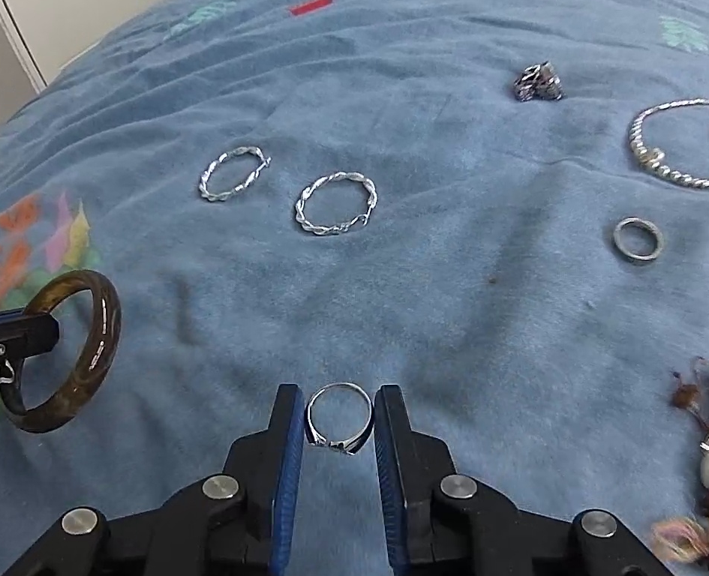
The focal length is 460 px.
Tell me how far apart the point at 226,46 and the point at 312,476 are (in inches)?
14.11

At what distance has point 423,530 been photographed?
69 millimetres

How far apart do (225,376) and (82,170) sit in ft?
0.736

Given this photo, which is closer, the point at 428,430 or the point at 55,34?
the point at 428,430

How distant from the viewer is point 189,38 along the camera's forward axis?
0.412 metres

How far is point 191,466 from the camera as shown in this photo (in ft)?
0.490

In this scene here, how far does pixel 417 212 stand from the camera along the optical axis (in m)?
0.195

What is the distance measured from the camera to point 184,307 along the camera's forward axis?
192mm

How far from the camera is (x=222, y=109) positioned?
28.6cm

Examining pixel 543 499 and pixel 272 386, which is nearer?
pixel 543 499

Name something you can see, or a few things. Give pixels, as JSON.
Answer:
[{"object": "plain silver ring", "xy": [636, 240]}, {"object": "silver chain", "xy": [681, 142]}, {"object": "small silver ring", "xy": [340, 421]}, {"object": "dark ornate ring", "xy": [539, 82]}]

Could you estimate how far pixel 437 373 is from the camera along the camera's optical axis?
0.494 feet

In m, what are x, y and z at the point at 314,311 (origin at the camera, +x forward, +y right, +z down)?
(0.178, -0.015, 0.009)

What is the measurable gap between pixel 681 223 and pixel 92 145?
381mm

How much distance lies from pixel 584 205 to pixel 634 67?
0.525ft

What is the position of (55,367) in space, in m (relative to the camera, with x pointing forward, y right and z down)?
(0.187, -0.143, 0.039)

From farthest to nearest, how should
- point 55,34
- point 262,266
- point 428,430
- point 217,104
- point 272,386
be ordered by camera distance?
1. point 55,34
2. point 217,104
3. point 262,266
4. point 272,386
5. point 428,430

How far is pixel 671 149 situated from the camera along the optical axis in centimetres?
19.1
